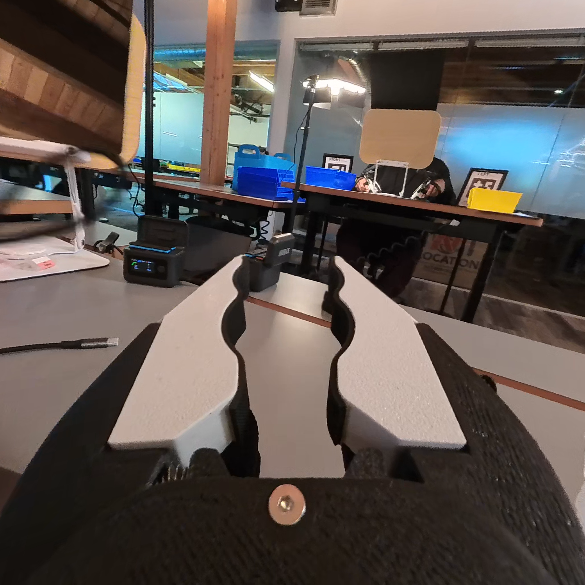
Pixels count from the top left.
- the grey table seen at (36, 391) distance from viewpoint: 0.230 m
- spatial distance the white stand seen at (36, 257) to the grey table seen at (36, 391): 0.347 m
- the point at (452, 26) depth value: 2.960 m
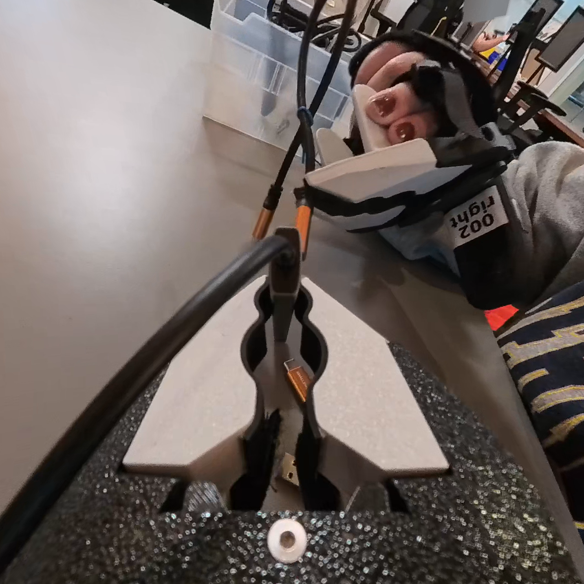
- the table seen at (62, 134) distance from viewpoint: 0.255 m
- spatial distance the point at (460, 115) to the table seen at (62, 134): 0.275 m
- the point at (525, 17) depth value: 2.407 m
